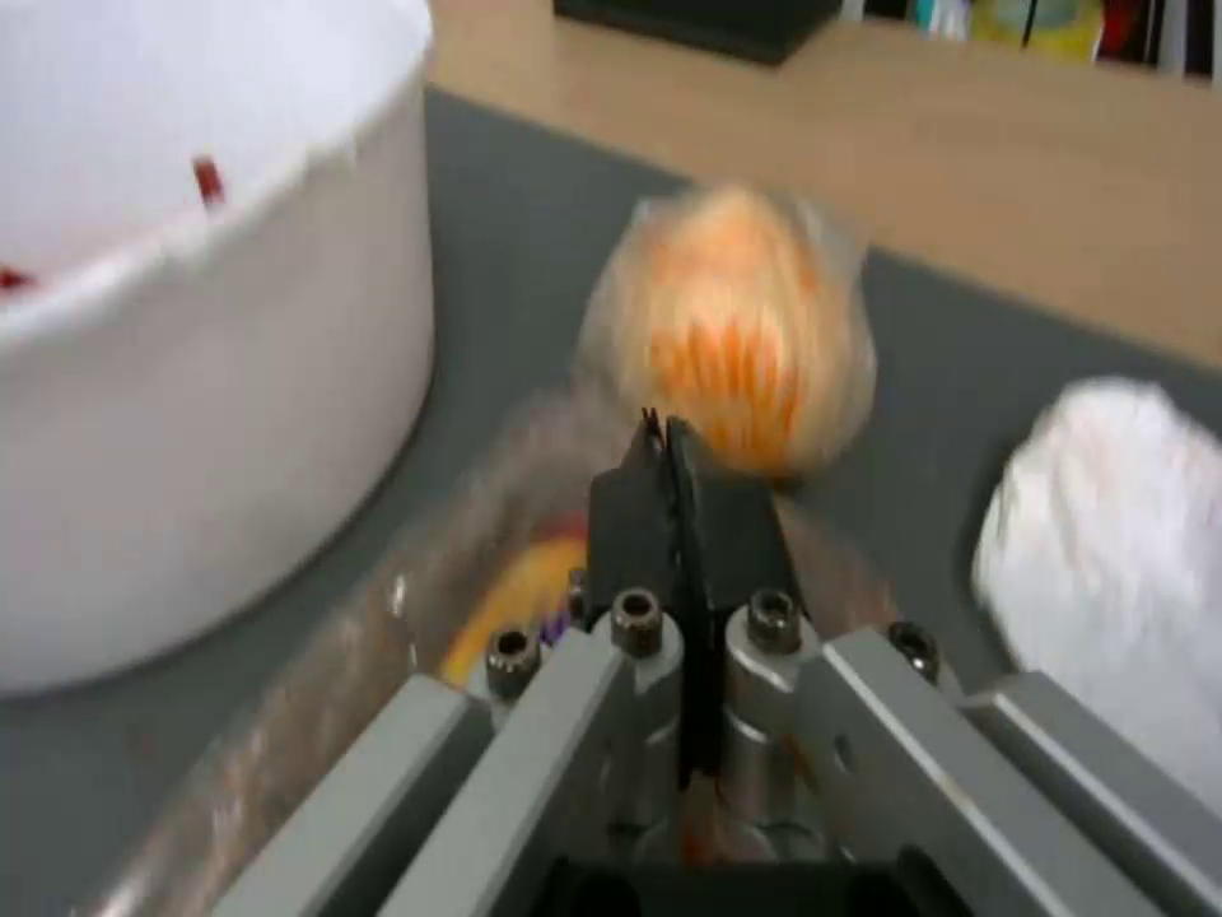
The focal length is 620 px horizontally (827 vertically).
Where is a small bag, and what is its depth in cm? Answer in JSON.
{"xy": [733, 326], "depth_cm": 16.6}
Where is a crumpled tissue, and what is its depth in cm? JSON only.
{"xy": [1108, 562], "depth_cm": 16.3}
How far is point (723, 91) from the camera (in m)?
0.398
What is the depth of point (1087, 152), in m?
0.330
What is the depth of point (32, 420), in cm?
11.7
